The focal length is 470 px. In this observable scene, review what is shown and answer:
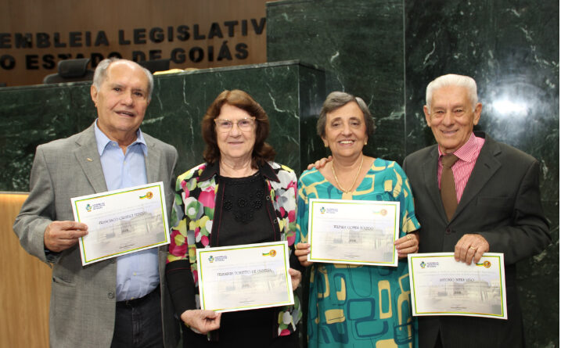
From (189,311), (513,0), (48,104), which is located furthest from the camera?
(48,104)

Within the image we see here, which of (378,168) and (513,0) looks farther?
(513,0)

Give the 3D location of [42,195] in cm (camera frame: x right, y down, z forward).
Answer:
(-92, 8, 183)

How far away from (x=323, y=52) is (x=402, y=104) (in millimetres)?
613

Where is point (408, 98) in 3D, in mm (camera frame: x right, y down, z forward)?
(801, -472, 2963)

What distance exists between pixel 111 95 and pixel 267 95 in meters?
1.11

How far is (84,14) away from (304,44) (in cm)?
497

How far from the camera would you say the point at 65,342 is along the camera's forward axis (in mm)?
1868

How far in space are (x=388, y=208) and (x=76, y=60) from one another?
9.40 feet

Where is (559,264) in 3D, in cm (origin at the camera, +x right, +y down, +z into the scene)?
(168, 55, 285)

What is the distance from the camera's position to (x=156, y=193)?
184cm

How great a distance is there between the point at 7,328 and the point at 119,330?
1.91 m

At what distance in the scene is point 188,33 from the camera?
6.51 metres

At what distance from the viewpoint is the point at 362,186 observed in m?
2.02

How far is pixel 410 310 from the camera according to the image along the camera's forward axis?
2.02 m

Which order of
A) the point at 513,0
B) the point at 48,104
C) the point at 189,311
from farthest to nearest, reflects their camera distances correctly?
1. the point at 48,104
2. the point at 513,0
3. the point at 189,311

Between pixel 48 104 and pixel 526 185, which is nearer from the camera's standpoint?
pixel 526 185

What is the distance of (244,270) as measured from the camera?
1.78 metres

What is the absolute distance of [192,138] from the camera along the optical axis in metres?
3.16

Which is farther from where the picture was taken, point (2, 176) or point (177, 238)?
point (2, 176)

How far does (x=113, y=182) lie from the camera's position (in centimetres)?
194

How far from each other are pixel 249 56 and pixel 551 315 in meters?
4.72

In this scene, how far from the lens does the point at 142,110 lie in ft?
6.72
